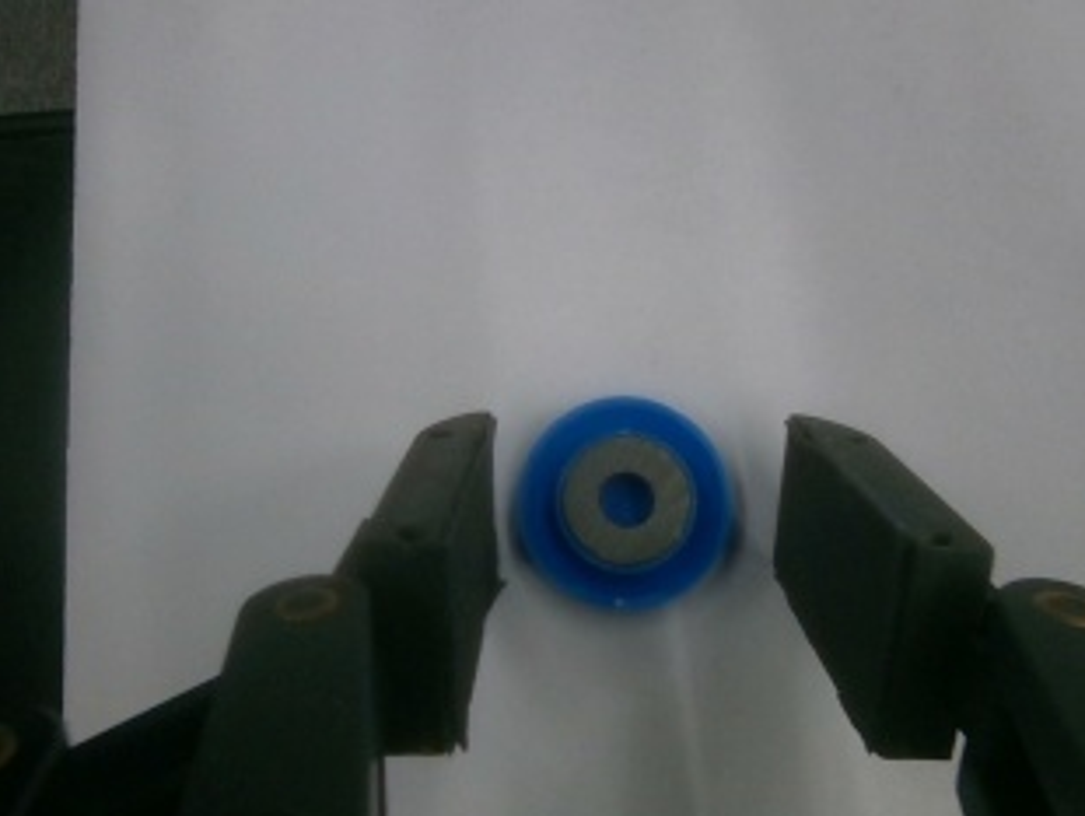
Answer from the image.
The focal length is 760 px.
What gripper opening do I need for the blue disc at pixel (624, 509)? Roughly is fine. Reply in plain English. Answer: In reality, the blue disc at pixel (624, 509) is 0.03 m wide.
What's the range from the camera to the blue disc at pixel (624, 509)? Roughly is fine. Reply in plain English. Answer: The blue disc at pixel (624, 509) appears at a camera distance of 0.11 m.
